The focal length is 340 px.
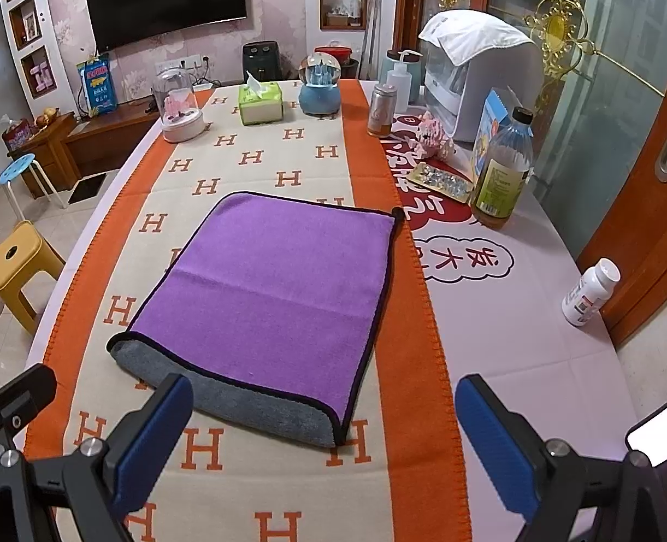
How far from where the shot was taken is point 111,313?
384 mm

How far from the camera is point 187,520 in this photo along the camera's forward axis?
23.5cm

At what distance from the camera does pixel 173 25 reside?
5.003 ft

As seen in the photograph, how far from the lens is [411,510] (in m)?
0.25

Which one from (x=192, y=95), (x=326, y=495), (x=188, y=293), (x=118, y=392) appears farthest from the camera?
(x=192, y=95)

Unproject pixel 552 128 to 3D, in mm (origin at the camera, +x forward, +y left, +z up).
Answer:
(653, -551, 360)

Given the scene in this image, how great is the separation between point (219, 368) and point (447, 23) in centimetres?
81.1

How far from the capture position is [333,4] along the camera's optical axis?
1579mm

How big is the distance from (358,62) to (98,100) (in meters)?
1.85

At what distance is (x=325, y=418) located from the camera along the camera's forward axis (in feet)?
0.97

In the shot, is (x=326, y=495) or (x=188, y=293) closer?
(x=326, y=495)

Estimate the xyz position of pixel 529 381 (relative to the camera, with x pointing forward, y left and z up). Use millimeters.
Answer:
(339, -238, -131)

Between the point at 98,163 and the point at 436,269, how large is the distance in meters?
2.44

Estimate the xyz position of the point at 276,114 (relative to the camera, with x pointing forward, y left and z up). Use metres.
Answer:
(0.704, 0.128, 0.361)

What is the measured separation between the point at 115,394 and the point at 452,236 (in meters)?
0.51

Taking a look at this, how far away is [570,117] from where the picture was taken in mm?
590

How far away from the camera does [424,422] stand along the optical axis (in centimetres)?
31.3

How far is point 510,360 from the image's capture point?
1.175 feet

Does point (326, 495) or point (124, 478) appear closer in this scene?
point (124, 478)

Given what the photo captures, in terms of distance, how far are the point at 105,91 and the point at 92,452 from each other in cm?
265.5

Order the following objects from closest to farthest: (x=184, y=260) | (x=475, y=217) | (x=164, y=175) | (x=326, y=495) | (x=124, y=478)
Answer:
1. (x=124, y=478)
2. (x=326, y=495)
3. (x=184, y=260)
4. (x=475, y=217)
5. (x=164, y=175)

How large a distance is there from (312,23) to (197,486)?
2.22 m

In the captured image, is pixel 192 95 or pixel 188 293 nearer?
pixel 188 293
